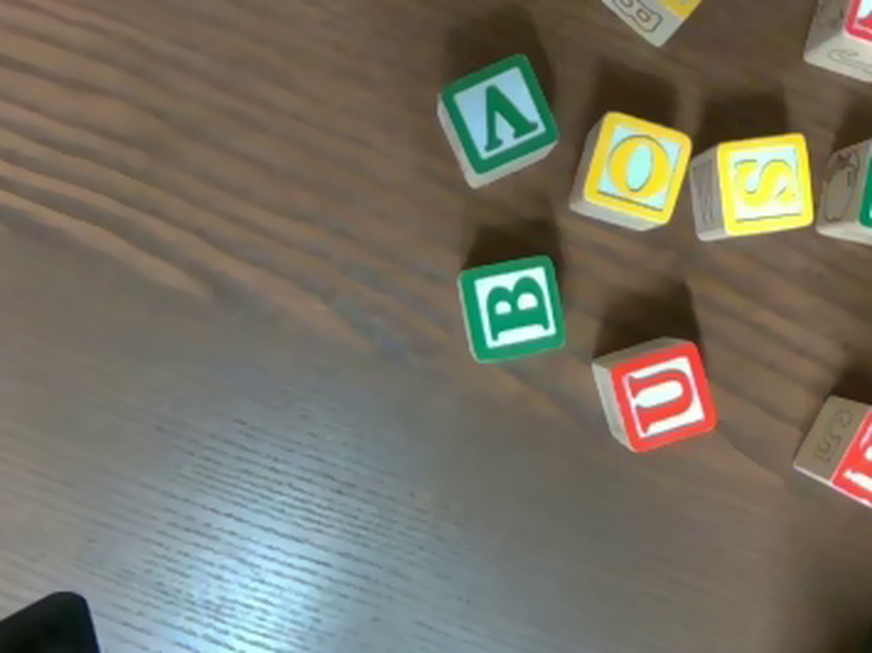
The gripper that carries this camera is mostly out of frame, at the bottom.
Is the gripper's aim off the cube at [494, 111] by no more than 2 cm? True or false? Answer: false
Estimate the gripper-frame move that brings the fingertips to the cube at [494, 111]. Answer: right by 0.7 cm, up by 3.2 cm and forward by 19.0 cm
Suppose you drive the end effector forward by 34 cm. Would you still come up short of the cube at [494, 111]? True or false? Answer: false
